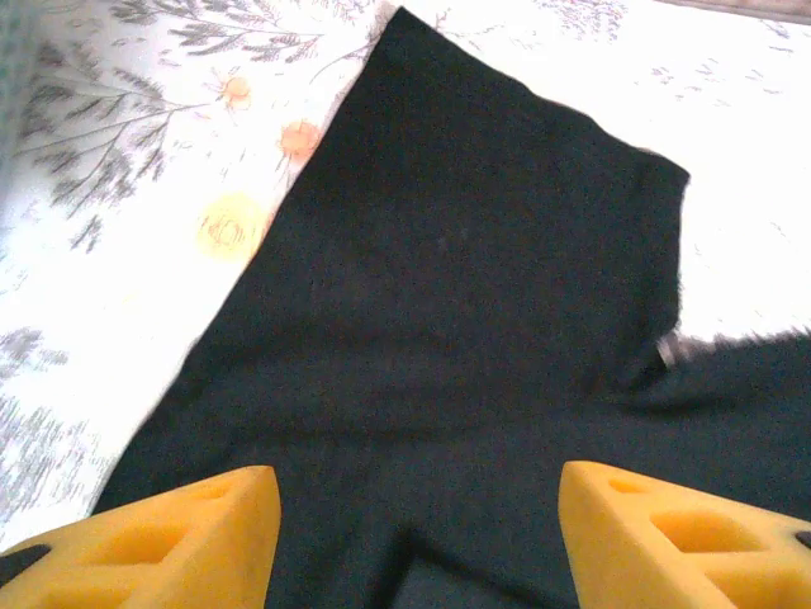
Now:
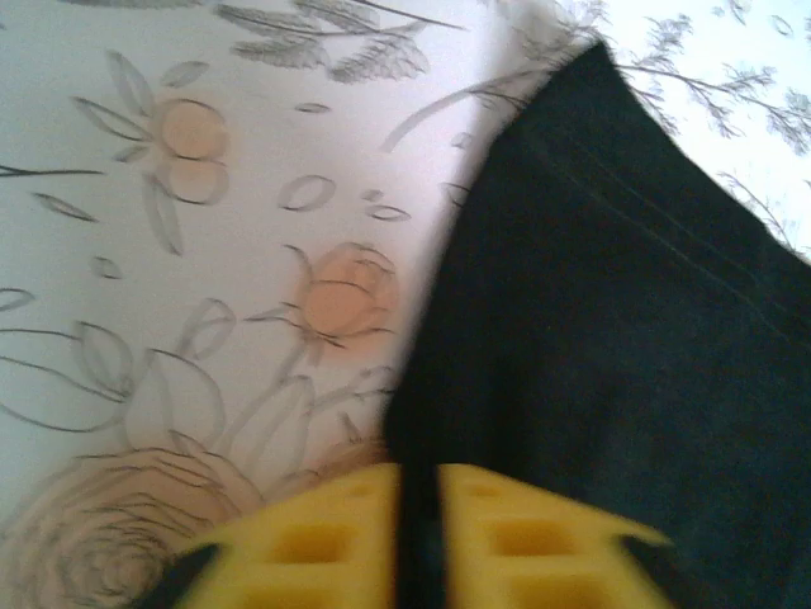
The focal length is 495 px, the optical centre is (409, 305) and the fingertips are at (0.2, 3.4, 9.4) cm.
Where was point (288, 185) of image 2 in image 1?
[273, 101]
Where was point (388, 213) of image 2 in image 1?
[312, 106]
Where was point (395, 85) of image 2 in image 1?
[312, 60]
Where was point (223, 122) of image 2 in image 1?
[248, 83]
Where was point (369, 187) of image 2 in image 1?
[305, 98]
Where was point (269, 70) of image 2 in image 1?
[262, 64]
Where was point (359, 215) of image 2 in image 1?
[301, 108]
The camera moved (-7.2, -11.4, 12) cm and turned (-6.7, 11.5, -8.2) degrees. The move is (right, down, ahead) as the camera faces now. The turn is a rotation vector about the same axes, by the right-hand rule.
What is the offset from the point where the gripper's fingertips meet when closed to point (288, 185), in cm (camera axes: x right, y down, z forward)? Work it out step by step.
Same point in image 1: (273, 101)
Lens distortion: small
Corrected for the turn = (273, 101) rotated by (6.7, -11.5, 8.2) degrees = (186, -18)
Shift in y = -18 - 185 = -203 px
Pixels from centre = -18 - 305 = -323 px
Depth = (focal length * move down - pixels from centre * move ahead) / shift = (495 * (-11.4) - (-323) * 12) / (-203) = (-5643 - (-3876)) / (-203) = -1767 / (-203) = 8.7 cm
Right of the camera = (x - centre x) * depth / focal length = (288 - 409) * 8.7 / 495 = -2.1 cm
Down from the camera = (y - centre y) * depth / focal length = (185 - 305) * 8.7 / 495 = -2.1 cm
Offset = (right, down, depth) - fingertips = (-2.1, -2.1, 8.7) - (0.2, 3.4, 9.4) = (-2.3, -5.5, -0.7) cm
Between the fingers? no
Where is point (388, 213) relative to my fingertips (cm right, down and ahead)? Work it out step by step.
Same point in image 1: (312, 106)
Lens distortion: small
Corrected for the turn = (312, 106) rotated by (6.7, -11.5, 8.2) degrees = (232, 0)
Shift in y = 0 - 213 = -213 px
Pixels from centre = 0 - 305 = -305 px
Depth = (focal length * move down - pixels from centre * move ahead) / shift = (495 * (-11.4) - (-305) * 12) / (-213) = (-5643 - (-3660)) / (-213) = -1983 / (-213) = 9.3 cm
Right of the camera = (x - centre x) * depth / focal length = (388 - 409) * 9.3 / 495 = -0.4 cm
Down from the camera = (y - centre y) * depth / focal length = (213 - 305) * 9.3 / 495 = -1.7 cm
Offset = (right, down, depth) - fingertips = (-0.4, -1.7, 9.3) - (0.2, 3.4, 9.4) = (-0.6, -5.1, -0.1) cm
Between the fingers? no
